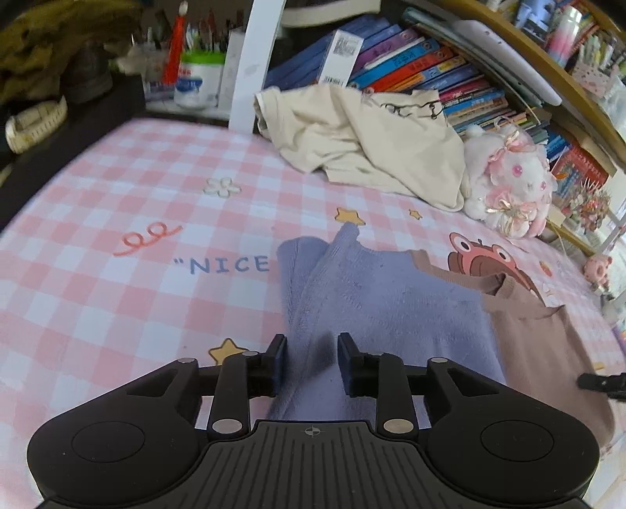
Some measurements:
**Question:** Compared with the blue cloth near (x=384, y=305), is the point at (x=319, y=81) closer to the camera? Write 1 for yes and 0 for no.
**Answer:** 0

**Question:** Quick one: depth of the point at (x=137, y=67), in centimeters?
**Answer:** 35.9 centimeters

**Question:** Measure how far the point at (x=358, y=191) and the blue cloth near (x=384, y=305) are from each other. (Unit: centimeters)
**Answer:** 20.4 centimeters

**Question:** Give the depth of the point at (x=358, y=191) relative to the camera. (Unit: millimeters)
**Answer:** 362 millimeters

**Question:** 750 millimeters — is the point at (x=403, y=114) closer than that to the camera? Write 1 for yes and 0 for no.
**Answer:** 1

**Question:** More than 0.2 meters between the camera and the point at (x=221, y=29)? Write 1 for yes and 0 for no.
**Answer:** 1

